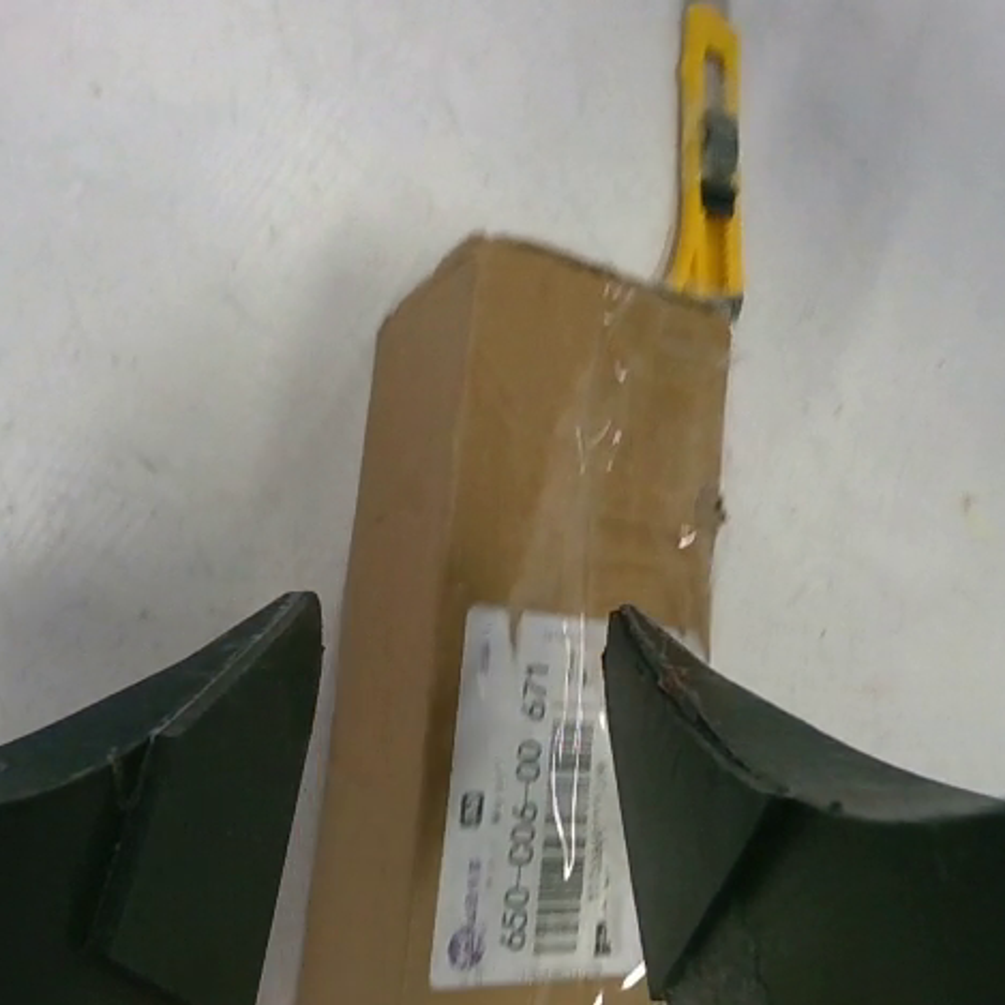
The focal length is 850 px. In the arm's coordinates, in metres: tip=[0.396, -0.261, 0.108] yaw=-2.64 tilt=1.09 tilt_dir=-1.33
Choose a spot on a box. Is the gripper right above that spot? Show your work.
Box: at (543, 472)
Spot straight below the gripper: (341, 627)
Offset right in the picture: about 0.029 m
Offset up in the picture: about 0.034 m
Picture right, in the arm's axes = (cos(yaw), sin(yaw)) = (cos(-2.64), sin(-2.64)) = (-0.877, -0.481)
Picture up, in the arm's axes = (-sin(yaw), cos(yaw)) = (0.481, -0.877)
Move = offset right * picture right + offset up * picture up = 0.029 * (-0.877, -0.481) + 0.034 * (0.481, -0.877) = (-0.009, -0.044) m
New position = tip + move = (0.396, -0.261) + (-0.009, -0.044) = (0.387, -0.305) m
Length of the move = sqrt((-0.009)^2 + (-0.044)^2) = 0.045 m
Lined up (within 0.02 m)? 0.045 >= 0.02, so no
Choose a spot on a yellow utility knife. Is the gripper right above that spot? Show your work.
Yellow utility knife: at (703, 268)
Spot straight below the gripper: (341, 627)
Offset right in the picture: about 0.132 m
Offset up in the picture: about 0.131 m
Picture right, in the arm's axes = (cos(yaw), sin(yaw)) = (cos(-2.64), sin(-2.64)) = (-0.877, -0.481)
Picture up, in the arm's axes = (-sin(yaw), cos(yaw)) = (0.481, -0.877)
Move = offset right * picture right + offset up * picture up = 0.132 * (-0.877, -0.481) + 0.131 * (0.481, -0.877) = (-0.053, -0.178) m
New position = tip + move = (0.396, -0.261) + (-0.053, -0.178) = (0.343, -0.439) m
Length of the move = sqrt((-0.053)^2 + (-0.178)^2) = 0.186 m
Lined up (within 0.02 m)? 0.186 >= 0.02, so no
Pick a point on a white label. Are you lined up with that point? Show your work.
White label: at (538, 905)
Spot straight below the gripper: (341, 627)
Offset right in the picture: about 0.032 m
Offset up in the picture: about -0.058 m
Picture right, in the arm's axes = (cos(yaw), sin(yaw)) = (cos(-2.64), sin(-2.64)) = (-0.877, -0.481)
Picture up, in the arm's axes = (-sin(yaw), cos(yaw)) = (0.481, -0.877)
Move = offset right * picture right + offset up * picture up = 0.032 * (-0.877, -0.481) + (-0.058) * (0.481, -0.877) = (-0.056, 0.035) m
New position = tip + move = (0.396, -0.261) + (-0.056, 0.035) = (0.340, -0.226) m
Length of the move = sqrt((-0.056)^2 + 0.035^2) = 0.066 m
Lined up (within 0.02 m)? 0.066 >= 0.02, so no
